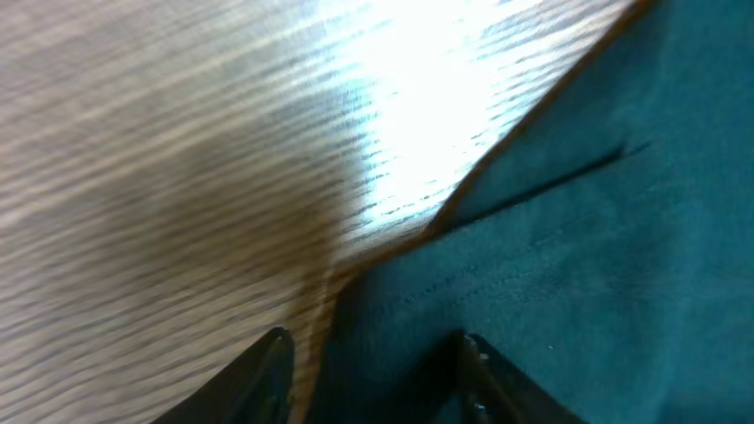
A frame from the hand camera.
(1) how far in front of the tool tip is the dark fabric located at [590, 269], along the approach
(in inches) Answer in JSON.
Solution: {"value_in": 1.3}
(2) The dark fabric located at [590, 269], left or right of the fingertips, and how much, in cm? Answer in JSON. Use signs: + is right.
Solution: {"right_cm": 6.9}
